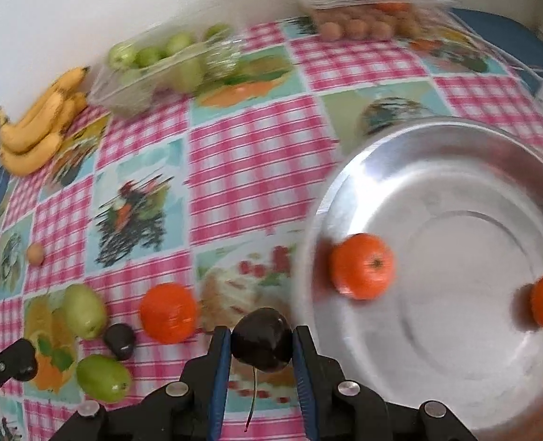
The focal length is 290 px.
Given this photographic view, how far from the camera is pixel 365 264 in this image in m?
0.149

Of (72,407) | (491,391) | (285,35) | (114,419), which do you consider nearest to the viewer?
(114,419)

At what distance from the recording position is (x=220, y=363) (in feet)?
0.290

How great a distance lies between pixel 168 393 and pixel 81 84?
49.0 centimetres

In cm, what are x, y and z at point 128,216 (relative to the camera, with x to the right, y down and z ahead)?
(-13.1, -0.6, 24.5)

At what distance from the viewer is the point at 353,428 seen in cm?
5.8

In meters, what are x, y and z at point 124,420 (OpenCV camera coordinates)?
(-0.042, 0.055, 0.059)

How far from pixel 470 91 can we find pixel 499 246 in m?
0.162

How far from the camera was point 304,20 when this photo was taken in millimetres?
332

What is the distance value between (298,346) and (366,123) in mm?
192

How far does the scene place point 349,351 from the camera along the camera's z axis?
0.151 meters

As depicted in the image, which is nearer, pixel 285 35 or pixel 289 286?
pixel 289 286

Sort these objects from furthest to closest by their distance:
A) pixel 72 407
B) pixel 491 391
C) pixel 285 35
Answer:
1. pixel 285 35
2. pixel 72 407
3. pixel 491 391

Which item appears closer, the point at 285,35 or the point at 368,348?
the point at 368,348

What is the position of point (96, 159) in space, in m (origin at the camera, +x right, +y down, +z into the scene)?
(-0.205, -0.080, 0.296)

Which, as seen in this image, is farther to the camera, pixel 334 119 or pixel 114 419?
pixel 334 119

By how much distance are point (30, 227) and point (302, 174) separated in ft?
1.162

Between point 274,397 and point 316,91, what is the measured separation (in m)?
0.252

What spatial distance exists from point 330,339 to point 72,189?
32.5 cm

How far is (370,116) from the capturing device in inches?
8.94

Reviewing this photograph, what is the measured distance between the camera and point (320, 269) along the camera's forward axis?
160mm

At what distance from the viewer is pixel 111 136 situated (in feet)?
1.015

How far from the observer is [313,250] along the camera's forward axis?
0.159 meters
